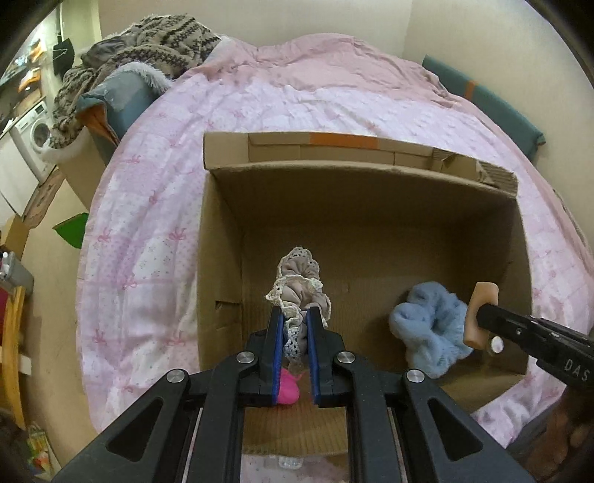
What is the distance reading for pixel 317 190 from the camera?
0.536 feet

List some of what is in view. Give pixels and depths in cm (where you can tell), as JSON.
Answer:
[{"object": "pink rubber duck", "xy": [288, 388], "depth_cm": 16.6}, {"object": "patterned knit blanket", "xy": [156, 45]}, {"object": "fluffy light-blue scrunchie", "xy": [431, 331], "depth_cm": 17.1}, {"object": "beige lace-trimmed scrunchie", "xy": [297, 286]}, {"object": "open cardboard box", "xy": [371, 208], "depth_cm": 19.6}, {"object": "pink quilt", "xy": [297, 100], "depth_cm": 57.7}]

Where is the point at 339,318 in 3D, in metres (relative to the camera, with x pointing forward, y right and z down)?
(0.216, 0.044, 0.064)

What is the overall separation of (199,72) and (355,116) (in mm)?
495

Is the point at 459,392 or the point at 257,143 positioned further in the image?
the point at 257,143

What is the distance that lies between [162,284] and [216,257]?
0.135 meters

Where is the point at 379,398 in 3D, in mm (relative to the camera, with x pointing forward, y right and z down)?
(57, 27, 45)

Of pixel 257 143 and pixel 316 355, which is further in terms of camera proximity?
pixel 257 143

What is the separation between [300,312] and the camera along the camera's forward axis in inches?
4.75

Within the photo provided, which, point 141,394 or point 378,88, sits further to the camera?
point 378,88

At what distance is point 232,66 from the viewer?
2.211ft

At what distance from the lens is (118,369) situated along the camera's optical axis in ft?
0.625

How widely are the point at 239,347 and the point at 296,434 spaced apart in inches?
3.90

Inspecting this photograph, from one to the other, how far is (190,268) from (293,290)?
16.8 cm

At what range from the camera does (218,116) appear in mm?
408

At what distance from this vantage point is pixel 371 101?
59.3 cm

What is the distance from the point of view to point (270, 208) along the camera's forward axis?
0.632ft

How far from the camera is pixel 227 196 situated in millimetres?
165
